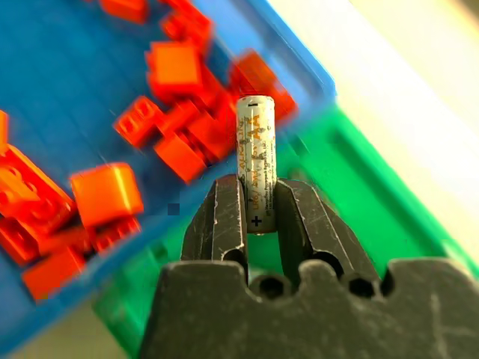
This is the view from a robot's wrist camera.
What does the batteries measure across? Give it in mm.
14
Measure the batteries for me, longest side. Give it in mm.
49
